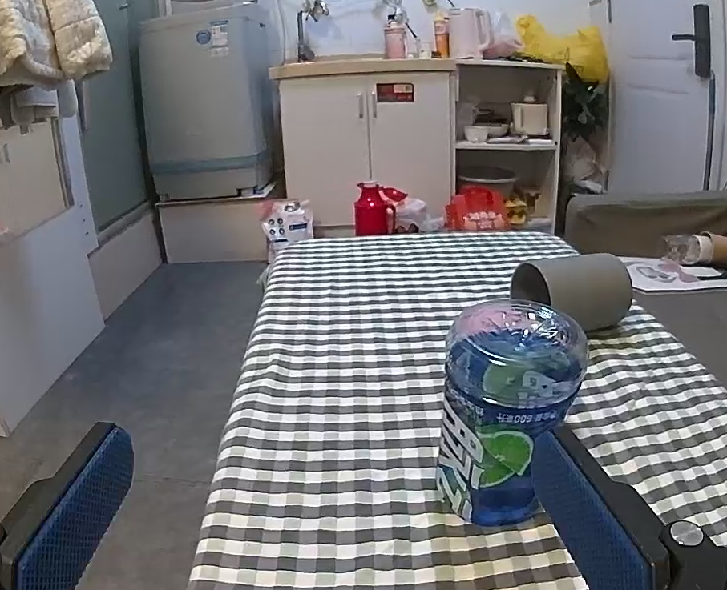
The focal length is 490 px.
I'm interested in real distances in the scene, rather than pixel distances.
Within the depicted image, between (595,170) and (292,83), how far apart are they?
145.6 cm

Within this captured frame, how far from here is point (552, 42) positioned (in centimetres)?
188.7

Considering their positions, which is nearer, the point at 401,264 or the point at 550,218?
the point at 401,264

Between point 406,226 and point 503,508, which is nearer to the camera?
point 503,508

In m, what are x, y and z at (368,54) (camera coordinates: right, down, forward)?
(0.035, -1.118, 2.102)

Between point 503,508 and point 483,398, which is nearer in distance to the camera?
point 483,398

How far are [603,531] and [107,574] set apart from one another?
2.911ft

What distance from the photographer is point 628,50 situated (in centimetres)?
171.8

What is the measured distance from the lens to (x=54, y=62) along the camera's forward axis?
33.84 inches

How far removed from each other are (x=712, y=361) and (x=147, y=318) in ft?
5.27

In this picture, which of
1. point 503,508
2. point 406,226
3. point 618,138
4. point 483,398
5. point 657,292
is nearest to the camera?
point 483,398

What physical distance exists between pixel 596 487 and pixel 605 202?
3.787 ft

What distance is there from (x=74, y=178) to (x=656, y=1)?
2.19 metres

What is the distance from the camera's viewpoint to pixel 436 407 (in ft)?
1.12

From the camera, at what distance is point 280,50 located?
208.3cm

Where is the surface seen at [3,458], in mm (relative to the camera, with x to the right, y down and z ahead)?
(-851, 398, 902)

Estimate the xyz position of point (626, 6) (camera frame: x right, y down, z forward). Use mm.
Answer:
(1155, -1225, 1635)

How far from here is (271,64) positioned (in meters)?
1.96

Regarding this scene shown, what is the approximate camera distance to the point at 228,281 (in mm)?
1838

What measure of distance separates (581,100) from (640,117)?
0.28 m

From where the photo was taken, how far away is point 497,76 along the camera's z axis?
199.7 centimetres

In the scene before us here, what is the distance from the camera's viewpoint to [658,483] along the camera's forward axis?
249mm

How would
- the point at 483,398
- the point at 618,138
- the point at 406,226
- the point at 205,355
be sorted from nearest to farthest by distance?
the point at 483,398 < the point at 205,355 < the point at 406,226 < the point at 618,138
